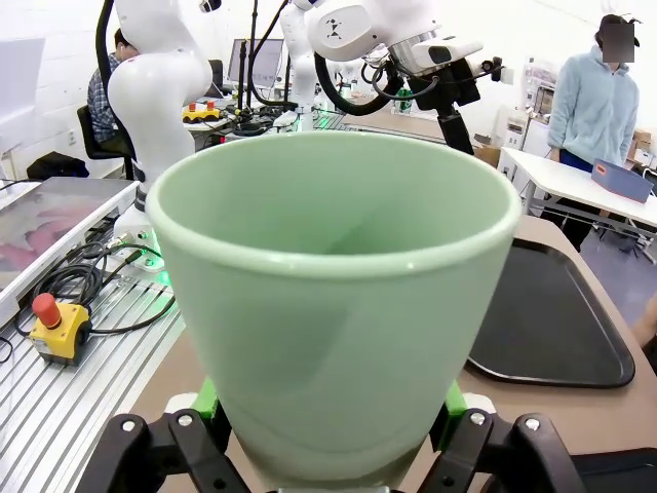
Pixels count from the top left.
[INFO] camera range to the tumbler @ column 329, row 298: 0.051 m.
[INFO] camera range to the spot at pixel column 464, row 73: 0.434 m.
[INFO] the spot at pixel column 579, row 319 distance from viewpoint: 0.434 m.
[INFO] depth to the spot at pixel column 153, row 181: 0.592 m.
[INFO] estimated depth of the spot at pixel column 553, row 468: 0.067 m.
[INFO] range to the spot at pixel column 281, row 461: 0.087 m.
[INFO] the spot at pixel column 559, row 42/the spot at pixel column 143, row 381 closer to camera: The spot at pixel column 143, row 381.
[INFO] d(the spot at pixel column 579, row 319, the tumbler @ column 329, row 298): 0.526 m.
